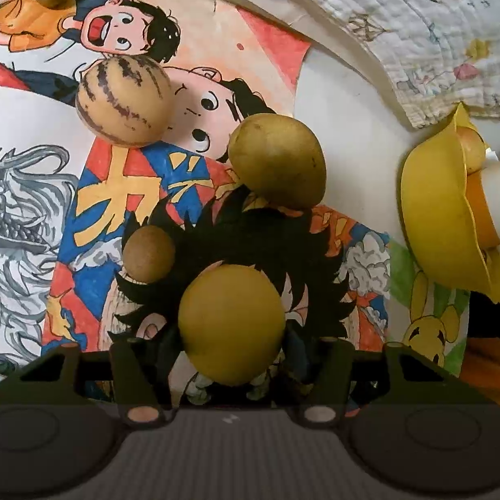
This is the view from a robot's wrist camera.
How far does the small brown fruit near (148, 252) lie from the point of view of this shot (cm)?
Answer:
14.5 cm
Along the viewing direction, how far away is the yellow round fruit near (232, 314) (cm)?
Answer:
12.6 cm
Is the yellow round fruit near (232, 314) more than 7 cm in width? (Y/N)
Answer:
N
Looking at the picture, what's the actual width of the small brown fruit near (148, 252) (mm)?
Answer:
27 mm
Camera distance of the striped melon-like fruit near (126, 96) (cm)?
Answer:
12.0 cm
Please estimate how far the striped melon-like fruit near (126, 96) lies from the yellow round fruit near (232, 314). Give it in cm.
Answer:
11.1 cm
